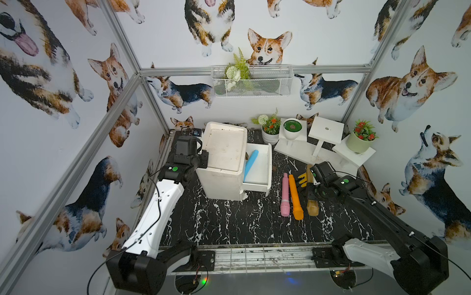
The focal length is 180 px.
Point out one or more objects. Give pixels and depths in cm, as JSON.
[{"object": "white cup green inside", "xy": [292, 127], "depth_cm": 92.5}, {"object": "green fern with white flower", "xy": [233, 75], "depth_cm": 83.5}, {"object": "green pot red flowers", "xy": [358, 141], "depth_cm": 84.5}]
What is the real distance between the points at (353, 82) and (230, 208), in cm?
95.8
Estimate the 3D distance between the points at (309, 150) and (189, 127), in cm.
80.8
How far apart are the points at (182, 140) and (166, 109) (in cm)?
68.5
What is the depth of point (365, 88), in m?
1.02
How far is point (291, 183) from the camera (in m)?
0.96
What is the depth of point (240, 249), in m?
0.80
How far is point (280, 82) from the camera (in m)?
0.87
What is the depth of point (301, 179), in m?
0.98
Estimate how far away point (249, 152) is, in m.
1.00
